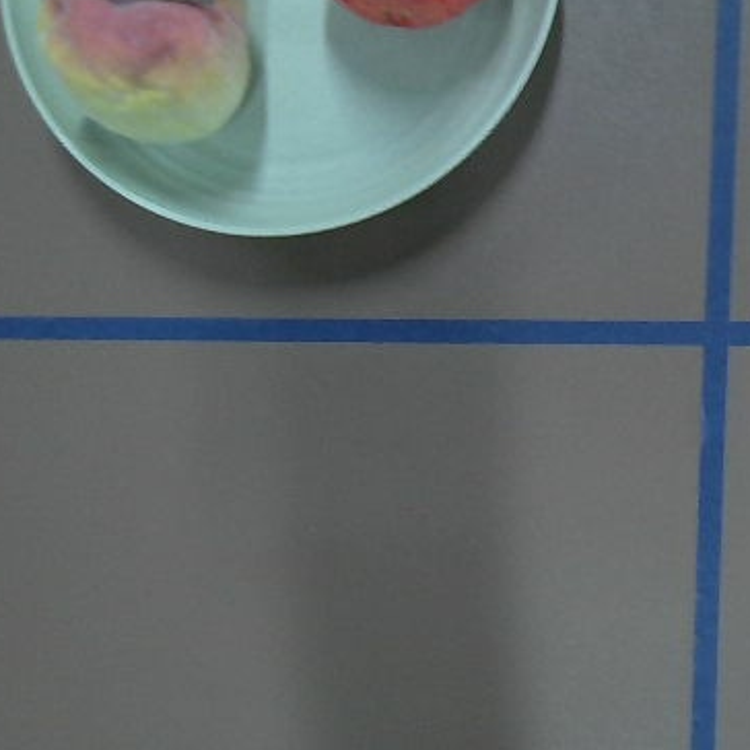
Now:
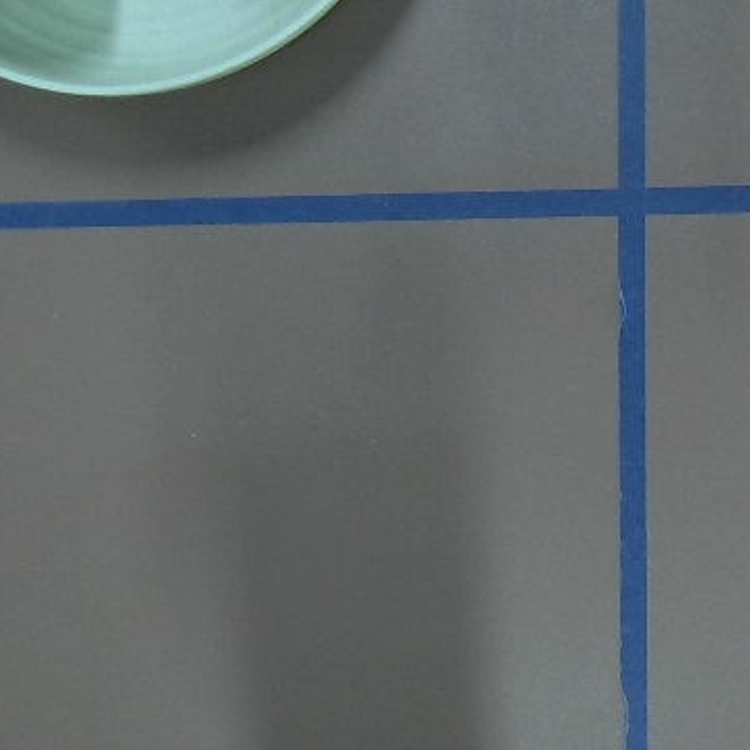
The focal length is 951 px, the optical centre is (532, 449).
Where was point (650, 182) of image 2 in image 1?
[733, 317]
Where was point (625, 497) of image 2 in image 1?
[703, 599]
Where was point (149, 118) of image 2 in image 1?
[285, 246]
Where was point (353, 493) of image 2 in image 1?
[457, 586]
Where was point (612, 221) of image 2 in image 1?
[699, 350]
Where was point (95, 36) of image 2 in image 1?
[242, 174]
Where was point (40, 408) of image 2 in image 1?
[178, 501]
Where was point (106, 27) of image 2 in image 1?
[252, 168]
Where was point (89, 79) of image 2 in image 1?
[236, 218]
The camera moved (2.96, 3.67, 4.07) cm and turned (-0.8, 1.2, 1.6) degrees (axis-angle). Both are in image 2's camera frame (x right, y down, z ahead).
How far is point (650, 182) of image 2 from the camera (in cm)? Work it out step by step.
Same point in image 1: (733, 317)
Lens distortion: small
Without the rotation = (733, 317) rotated by (0.8, -1.2, -1.6) degrees = (709, 299)
Parallax in y = 299 - 182 = 117 px
Pixels from centre = 299 - 449 = -150 px
Depth = (focal length * move down - pixels from centre * move ahead) / parallax = (951 * 3.67 - (-150) * 4.07) / 117 = (3490.17 - (-610.5)) / 117 = 4100.67 / 117 = 35.0 cm
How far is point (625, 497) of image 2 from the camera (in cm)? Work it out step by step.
Same point in image 1: (703, 599)
Lens distortion: small
Without the rotation = (703, 599) rotated by (0.8, -1.2, -1.6) degrees = (686, 580)
Parallax in y = 580 - 497 = 83 px
Pixels from centre = 580 - 449 = 131 px
Depth = (focal length * move down - pixels from centre * move ahead) / parallax = (951 * 3.67 - 131 * 4.07) / 83 = (3490.17 - 533.17) / 83 = 2957 / 83 = 35.6 cm
